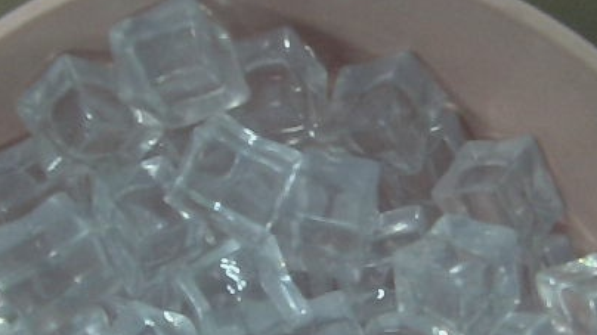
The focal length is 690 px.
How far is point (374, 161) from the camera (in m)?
0.166
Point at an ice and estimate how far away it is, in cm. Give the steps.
Position in the image: (175, 56)
Edges: (150, 9), (199, 121)
Span in pixels = sqrt((199 - 150)^2 + (121 - 9)^2) = 122 px
Actual span: about 2.7 cm
Distance from the camera = focal length * actual span / span in pixels = 690 * 2.7 / 122 = 15.3 cm
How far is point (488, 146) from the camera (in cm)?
16.9
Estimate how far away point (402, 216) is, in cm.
16.6
